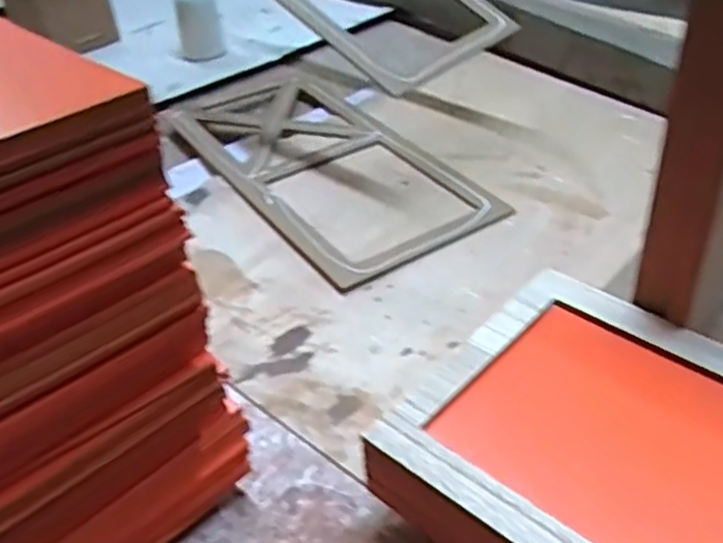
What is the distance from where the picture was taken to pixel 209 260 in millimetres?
658

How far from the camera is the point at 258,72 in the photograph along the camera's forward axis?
1.05 metres

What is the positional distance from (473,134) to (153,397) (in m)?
0.60

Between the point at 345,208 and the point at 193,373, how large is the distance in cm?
36.5

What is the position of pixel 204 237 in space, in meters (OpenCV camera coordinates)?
(-0.149, -0.032, 0.692)

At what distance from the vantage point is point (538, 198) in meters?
0.72

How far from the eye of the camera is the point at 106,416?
355 mm

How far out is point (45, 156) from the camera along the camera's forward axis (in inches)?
10.87

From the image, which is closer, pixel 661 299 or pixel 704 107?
pixel 704 107

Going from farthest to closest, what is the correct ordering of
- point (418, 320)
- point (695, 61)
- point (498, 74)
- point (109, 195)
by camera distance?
point (498, 74), point (418, 320), point (695, 61), point (109, 195)

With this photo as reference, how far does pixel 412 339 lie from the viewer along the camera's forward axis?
57.5 centimetres

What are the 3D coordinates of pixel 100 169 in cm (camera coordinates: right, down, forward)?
(-10.6, -4.2, 29.7)

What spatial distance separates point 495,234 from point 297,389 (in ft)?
0.83

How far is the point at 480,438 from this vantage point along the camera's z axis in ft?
1.69

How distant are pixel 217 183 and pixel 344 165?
0.14m

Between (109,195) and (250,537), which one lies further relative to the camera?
(250,537)

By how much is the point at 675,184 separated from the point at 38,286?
0.34m

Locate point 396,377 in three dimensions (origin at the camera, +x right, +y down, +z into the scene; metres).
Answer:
(0.026, 0.079, 0.544)

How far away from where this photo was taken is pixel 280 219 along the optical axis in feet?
2.30

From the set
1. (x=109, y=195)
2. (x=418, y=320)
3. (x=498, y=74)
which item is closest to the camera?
(x=109, y=195)

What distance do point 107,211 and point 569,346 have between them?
0.33 meters

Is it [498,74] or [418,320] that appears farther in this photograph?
[498,74]

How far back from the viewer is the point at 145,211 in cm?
31.6
